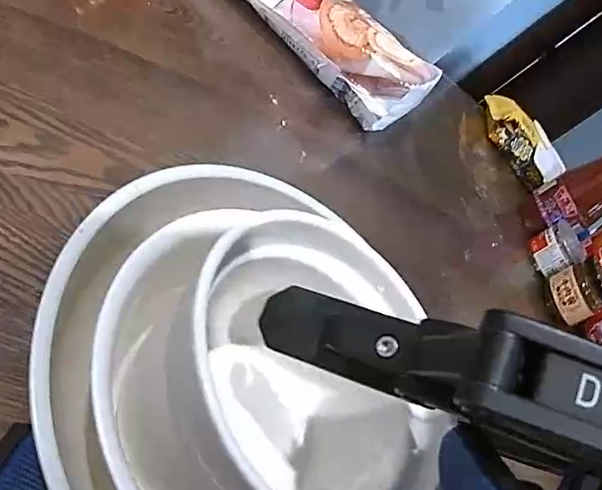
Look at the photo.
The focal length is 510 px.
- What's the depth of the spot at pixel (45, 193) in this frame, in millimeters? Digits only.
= 167
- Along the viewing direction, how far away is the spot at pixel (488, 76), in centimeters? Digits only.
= 338.4
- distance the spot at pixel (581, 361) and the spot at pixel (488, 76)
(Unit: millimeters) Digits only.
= 3771
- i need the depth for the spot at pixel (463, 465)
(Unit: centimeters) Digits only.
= 10.0
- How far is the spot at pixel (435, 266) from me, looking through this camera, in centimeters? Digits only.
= 34.8
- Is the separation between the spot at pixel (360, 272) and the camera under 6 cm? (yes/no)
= no
